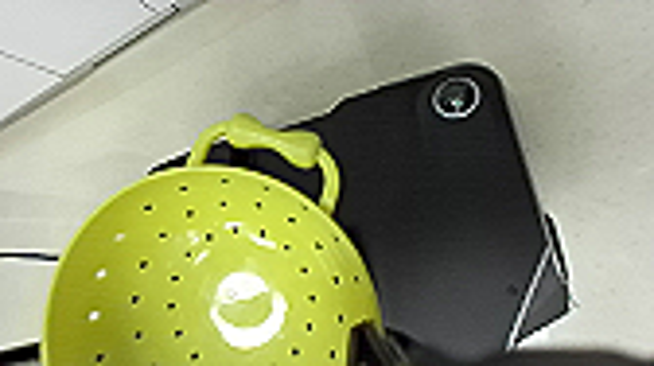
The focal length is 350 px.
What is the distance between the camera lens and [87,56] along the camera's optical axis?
107.1cm

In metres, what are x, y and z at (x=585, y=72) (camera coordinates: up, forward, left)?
(0.154, 0.484, -0.358)

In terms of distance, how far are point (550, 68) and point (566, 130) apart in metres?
0.092

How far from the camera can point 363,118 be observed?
0.490m

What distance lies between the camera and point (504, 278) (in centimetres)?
37.1

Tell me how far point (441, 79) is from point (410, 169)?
124mm

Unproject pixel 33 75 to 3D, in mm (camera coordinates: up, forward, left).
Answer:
(331, 1081, 903)

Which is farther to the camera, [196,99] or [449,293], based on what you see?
[196,99]

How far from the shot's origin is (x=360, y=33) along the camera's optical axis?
0.756m

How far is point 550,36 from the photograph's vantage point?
1.644 feet

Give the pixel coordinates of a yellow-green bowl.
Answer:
[204,278]

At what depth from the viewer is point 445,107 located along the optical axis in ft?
1.434

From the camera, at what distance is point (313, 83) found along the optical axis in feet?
2.729

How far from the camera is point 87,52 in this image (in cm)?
106.4

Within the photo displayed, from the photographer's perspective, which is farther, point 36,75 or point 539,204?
point 36,75

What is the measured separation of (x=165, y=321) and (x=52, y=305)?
45 mm

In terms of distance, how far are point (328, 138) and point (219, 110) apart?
0.482 metres
